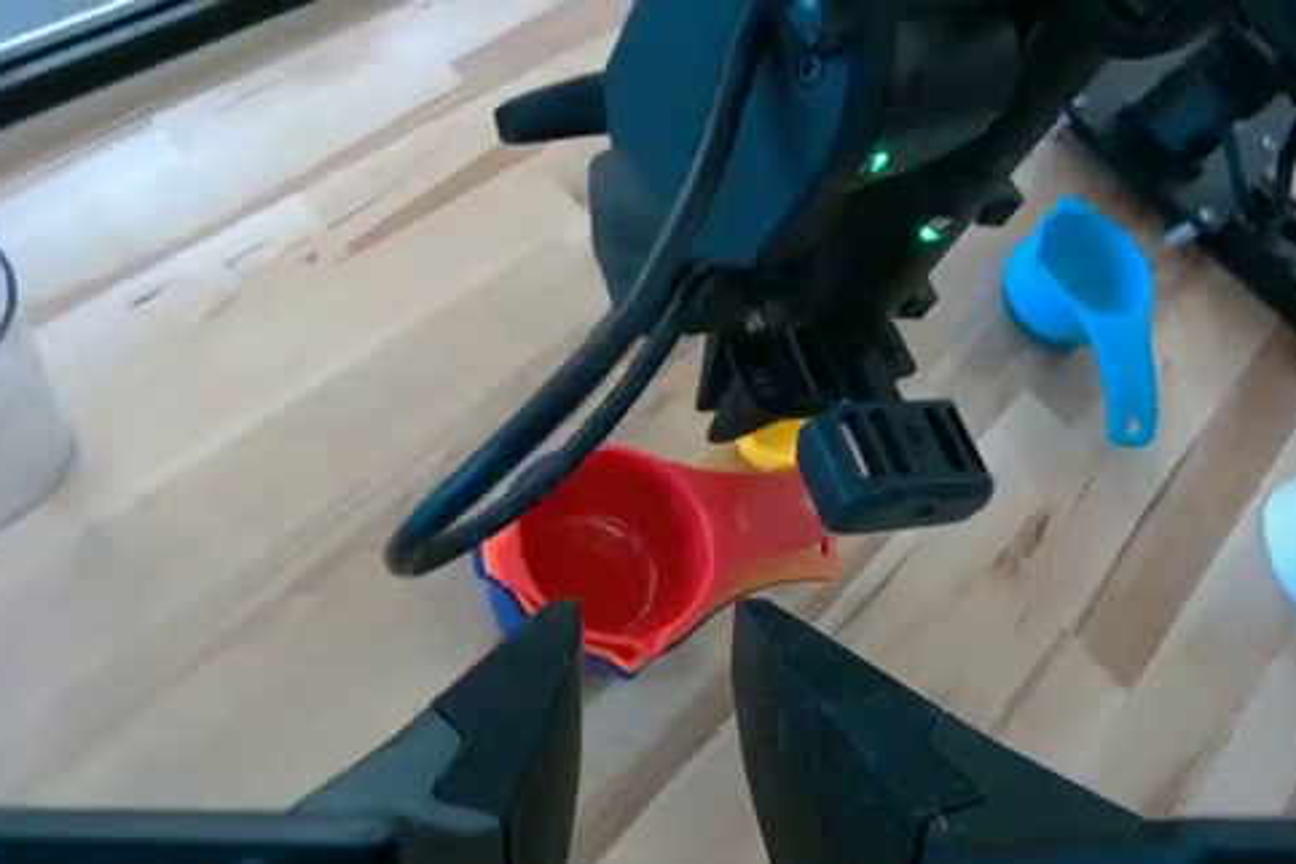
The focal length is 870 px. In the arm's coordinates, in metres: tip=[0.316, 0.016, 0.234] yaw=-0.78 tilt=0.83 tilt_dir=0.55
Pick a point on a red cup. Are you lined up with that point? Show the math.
Red cup: pixel (658, 537)
Spot straight below the gripper: (458, 817)
Offset right in the image ≈ 0.063 m
Offset up in the image ≈ 0.096 m
Image right, in the arm's axes = (cos(yaw), sin(yaw)) = (cos(-0.78), sin(-0.78)) = (0.711, -0.703)
Image up, in the arm's axes = (-sin(yaw), cos(yaw)) = (0.703, 0.711)
Move = offset right * image right + offset up * image up = 0.063 * (0.711, -0.703) + 0.096 * (0.703, 0.711) = (0.112, 0.024) m
Target = tip + move = (0.316, 0.016) + (0.112, 0.024) = (0.428, 0.040) m
Distance to move = sqrt(0.112^2 + 0.024^2) = 0.115 m
Lined up (within 0.02 m)? 0.115 >= 0.02, so no
